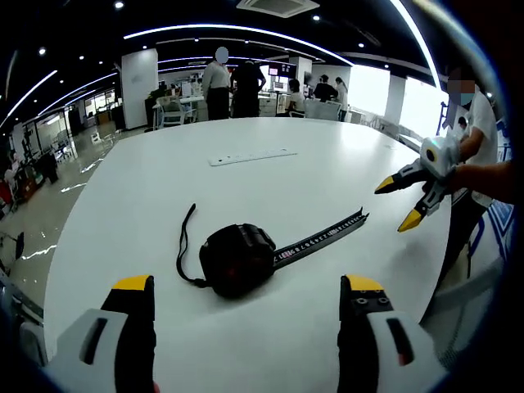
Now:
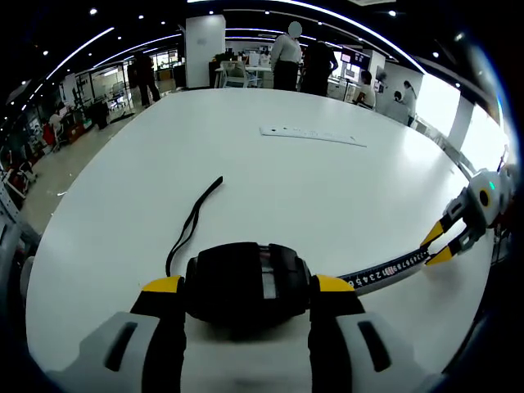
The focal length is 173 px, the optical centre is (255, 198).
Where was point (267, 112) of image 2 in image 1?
[211, 145]
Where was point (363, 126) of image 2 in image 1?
[294, 136]
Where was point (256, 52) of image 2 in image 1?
[188, 82]
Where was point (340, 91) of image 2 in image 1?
[271, 104]
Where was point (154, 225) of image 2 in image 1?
[156, 248]
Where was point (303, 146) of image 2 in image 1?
[246, 167]
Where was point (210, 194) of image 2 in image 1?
[189, 217]
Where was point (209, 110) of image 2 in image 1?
[162, 152]
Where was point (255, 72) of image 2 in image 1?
[189, 103]
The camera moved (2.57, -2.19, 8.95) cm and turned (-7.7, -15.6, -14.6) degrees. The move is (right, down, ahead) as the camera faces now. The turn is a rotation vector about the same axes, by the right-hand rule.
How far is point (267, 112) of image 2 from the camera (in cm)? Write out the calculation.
Same point in image 1: (211, 145)
Lens distortion: too large to triangulate
Depth by eye ≈ 47.5 cm
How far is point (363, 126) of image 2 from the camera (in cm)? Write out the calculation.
Same point in image 1: (294, 136)
Lens distortion: too large to triangulate
Depth by eye ≈ 52.1 cm
